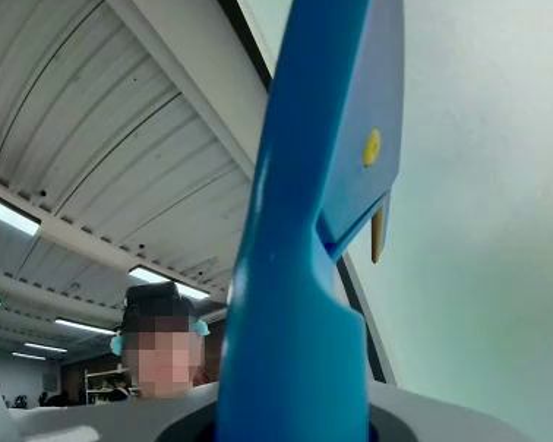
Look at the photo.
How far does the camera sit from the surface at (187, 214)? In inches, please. About 85.3 inches
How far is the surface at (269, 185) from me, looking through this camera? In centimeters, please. About 6.6 centimeters
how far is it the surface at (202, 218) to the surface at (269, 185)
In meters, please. About 2.326 meters
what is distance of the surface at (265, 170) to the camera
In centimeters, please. About 6.6 centimeters
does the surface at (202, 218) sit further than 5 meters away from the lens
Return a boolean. False
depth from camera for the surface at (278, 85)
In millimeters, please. About 64 millimeters
